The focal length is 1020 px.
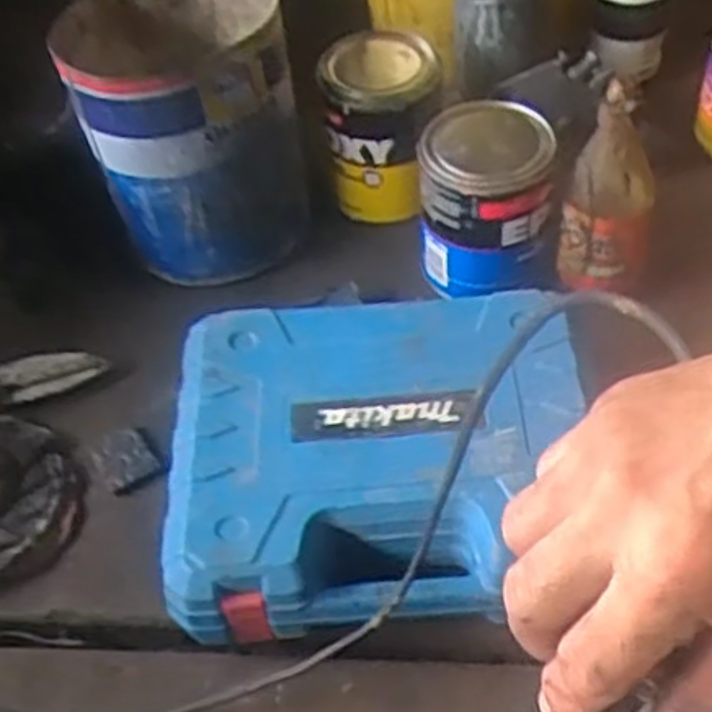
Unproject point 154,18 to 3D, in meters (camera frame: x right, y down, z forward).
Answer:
(-0.164, -0.273, 0.853)

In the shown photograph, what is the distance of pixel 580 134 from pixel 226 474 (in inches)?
16.73

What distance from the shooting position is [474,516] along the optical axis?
2.018ft

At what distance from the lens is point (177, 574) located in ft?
1.99

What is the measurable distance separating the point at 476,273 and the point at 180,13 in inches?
12.97

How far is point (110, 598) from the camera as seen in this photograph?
677mm

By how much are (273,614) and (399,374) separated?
18.0 cm

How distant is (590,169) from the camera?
0.73 m

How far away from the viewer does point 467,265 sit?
0.79m

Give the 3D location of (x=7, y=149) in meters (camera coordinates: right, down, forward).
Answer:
(-0.305, -0.180, 0.911)

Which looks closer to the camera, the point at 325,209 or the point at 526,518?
the point at 526,518

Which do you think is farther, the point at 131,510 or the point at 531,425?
the point at 131,510

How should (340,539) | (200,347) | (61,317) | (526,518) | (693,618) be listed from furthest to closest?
(61,317) → (200,347) → (340,539) → (526,518) → (693,618)

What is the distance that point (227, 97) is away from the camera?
0.76 m

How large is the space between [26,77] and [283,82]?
0.745 feet

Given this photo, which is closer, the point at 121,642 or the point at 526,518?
the point at 526,518

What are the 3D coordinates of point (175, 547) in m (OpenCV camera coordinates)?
(-0.110, 0.117, 0.615)

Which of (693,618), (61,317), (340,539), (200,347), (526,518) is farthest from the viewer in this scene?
(61,317)

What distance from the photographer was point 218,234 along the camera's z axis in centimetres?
82.2

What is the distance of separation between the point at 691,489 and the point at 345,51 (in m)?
0.64

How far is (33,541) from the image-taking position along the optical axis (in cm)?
69.3

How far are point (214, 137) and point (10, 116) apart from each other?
217 mm

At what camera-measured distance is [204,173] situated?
790 mm
